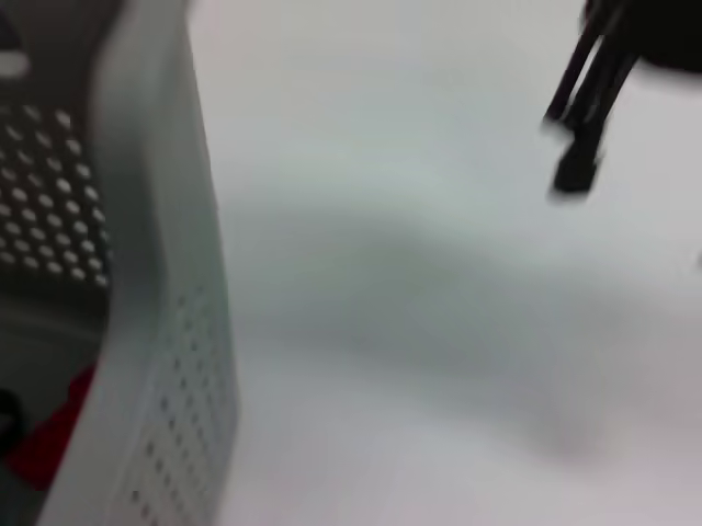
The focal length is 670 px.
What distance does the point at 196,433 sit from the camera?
0.640ft

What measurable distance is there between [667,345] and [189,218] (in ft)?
0.825

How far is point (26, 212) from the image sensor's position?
252 mm

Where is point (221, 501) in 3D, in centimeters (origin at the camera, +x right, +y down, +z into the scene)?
(-4.8, 9.1, 26.2)

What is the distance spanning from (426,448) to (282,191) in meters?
0.156

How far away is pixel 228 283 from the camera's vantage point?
0.322 metres

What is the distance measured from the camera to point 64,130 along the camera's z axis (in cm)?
21.2

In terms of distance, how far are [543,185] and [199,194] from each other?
25.5cm

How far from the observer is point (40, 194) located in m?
0.241

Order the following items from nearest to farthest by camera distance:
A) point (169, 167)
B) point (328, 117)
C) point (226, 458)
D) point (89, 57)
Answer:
point (169, 167), point (89, 57), point (226, 458), point (328, 117)

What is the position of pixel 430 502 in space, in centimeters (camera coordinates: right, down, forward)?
(3.5, 9.4, 26.7)

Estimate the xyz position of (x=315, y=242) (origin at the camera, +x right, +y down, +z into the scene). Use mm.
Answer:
(-14, -13, 339)

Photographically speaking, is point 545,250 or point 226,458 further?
point 545,250

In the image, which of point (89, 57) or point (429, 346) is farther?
point (429, 346)

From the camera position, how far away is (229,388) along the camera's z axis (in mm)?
240

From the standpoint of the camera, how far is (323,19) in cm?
44.6

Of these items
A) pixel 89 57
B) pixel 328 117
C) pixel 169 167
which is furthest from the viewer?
pixel 328 117

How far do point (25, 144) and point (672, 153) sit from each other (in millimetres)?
337

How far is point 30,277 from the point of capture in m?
0.290

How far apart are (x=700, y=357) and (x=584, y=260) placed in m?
0.069

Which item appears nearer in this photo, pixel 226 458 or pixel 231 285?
pixel 226 458

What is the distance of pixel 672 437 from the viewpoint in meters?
0.289

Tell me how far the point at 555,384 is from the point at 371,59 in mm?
235
